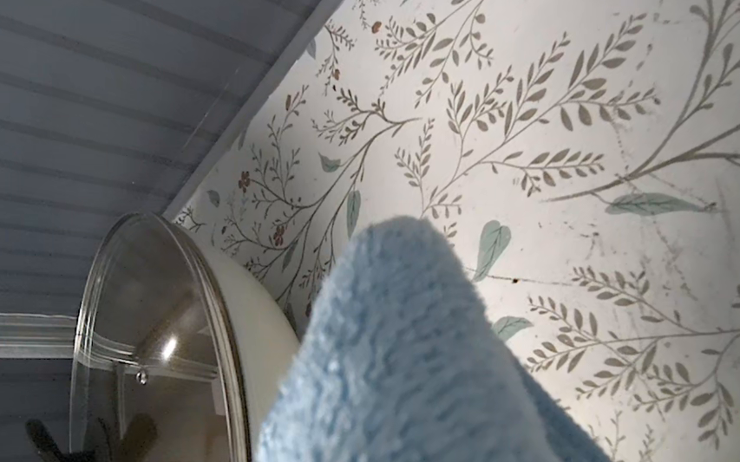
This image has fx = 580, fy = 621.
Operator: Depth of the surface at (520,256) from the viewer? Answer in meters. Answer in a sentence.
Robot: The camera sees the surface at (520,256) at a depth of 0.275 m.
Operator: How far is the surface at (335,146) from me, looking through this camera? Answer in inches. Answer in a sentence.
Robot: The surface at (335,146) lies at roughly 16.2 in from the camera.
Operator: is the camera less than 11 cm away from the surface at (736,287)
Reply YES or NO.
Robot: NO.
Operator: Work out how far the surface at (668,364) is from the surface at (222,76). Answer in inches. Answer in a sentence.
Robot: The straight-line distance between the surface at (668,364) and the surface at (222,76) is 17.0 in.
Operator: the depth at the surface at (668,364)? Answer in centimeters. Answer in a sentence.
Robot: The distance from the camera to the surface at (668,364) is 21.2 cm.
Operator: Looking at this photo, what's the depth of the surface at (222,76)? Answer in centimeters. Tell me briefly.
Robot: The surface at (222,76) is at a depth of 53.3 cm.
